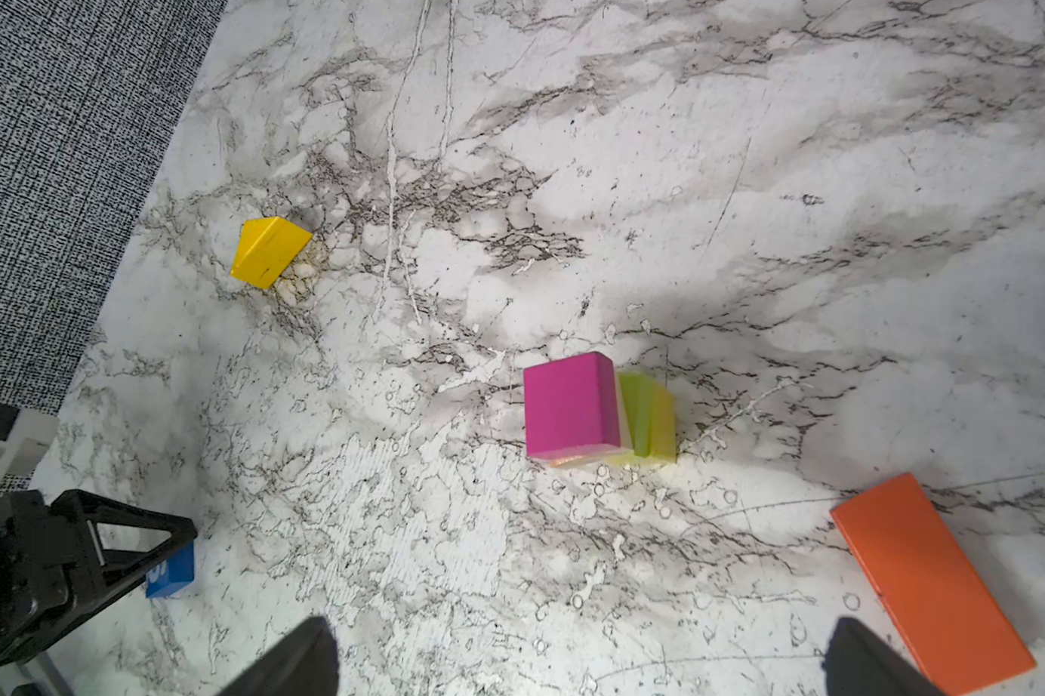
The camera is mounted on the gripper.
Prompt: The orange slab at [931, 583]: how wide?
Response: 3.0 centimetres, roughly.

